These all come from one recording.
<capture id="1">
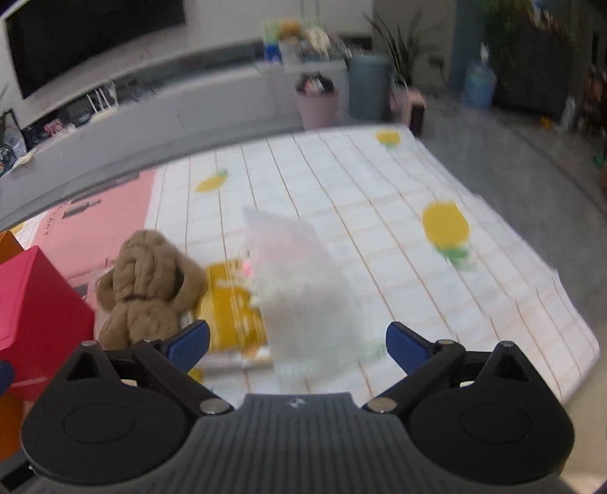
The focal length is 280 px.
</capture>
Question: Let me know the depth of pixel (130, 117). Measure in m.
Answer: 1.257 metres

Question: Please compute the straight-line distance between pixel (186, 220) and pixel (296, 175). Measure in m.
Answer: 0.176 metres

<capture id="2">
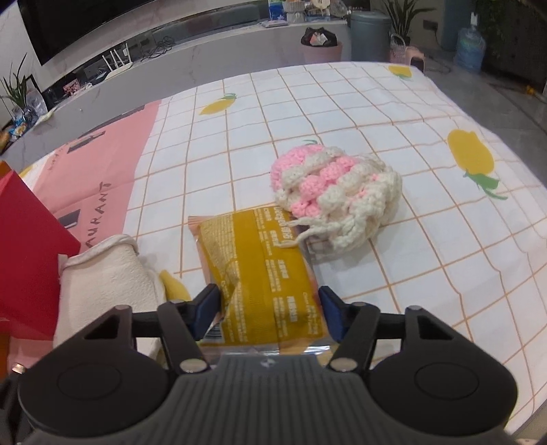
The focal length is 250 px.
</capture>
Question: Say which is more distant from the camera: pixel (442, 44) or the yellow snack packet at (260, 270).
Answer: pixel (442, 44)

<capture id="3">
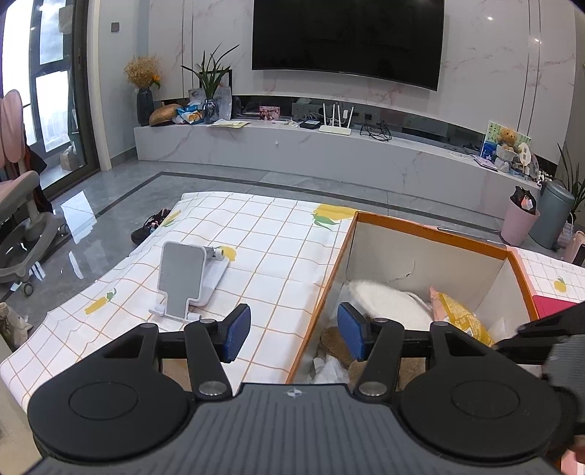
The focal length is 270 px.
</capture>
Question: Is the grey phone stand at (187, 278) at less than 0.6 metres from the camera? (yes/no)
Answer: yes

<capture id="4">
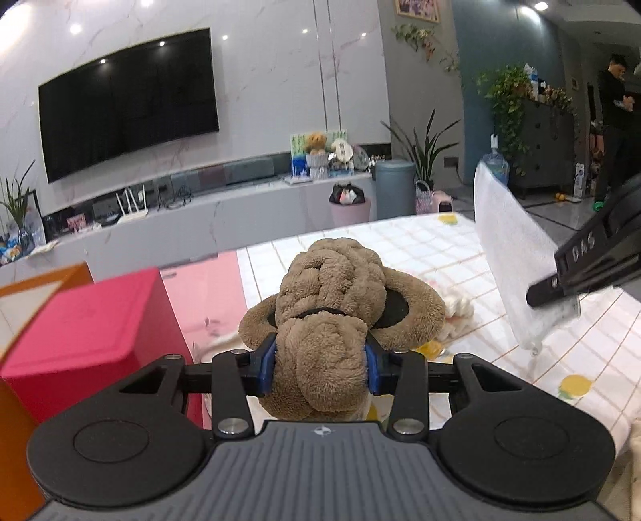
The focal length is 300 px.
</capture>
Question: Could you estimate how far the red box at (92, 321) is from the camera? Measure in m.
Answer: 0.150 metres

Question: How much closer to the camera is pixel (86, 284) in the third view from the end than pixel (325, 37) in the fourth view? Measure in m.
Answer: 1.379 metres

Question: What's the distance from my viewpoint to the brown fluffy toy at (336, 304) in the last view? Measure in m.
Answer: 0.168 metres

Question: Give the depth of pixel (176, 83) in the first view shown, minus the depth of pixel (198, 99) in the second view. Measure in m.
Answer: 1.014 metres

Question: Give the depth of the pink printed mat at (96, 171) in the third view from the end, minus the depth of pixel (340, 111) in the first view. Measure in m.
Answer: -1.236 metres

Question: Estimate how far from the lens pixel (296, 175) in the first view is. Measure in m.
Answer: 0.418 metres

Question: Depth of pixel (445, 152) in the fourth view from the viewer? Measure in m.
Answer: 2.186 metres

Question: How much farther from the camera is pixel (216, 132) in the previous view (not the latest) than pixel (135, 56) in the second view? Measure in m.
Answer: 0.483 metres

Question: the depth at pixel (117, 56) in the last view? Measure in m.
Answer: 1.099 metres

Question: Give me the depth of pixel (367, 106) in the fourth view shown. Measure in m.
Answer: 1.845 metres

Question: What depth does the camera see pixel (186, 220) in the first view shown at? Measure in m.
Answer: 0.368 metres

